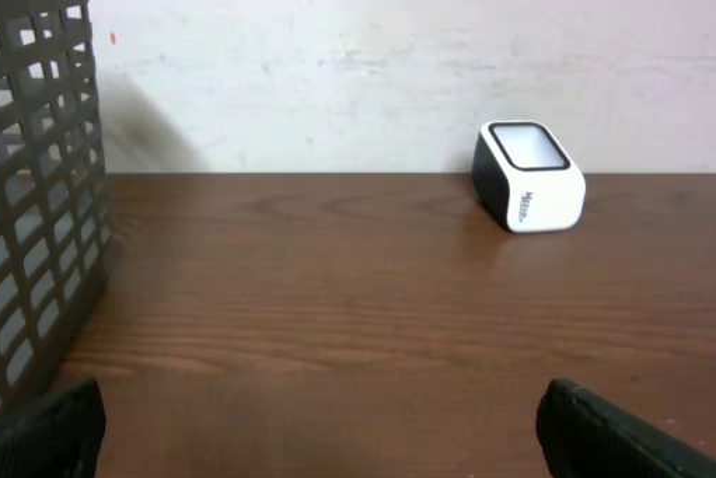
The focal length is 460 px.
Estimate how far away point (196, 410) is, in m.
0.293
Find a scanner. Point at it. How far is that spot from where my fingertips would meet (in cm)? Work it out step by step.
Where the fingertips would meet: pixel (316, 402), depth: about 9.5 cm
Scanner: pixel (528, 177), depth: about 46.8 cm
Ahead = object depth - fingertip depth = 46.8 - 9.5 = 37.3 cm
Right of the fingertips: about 21.5 cm
Down from the fingertips: about -10.0 cm
Distance = sqrt(ahead^2 + right^2 + down^2) = sqrt(37.3^2 + 21.5^2 + (-10.0)^2) = 44.2 cm
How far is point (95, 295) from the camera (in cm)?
37.5
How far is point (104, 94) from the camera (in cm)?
55.9
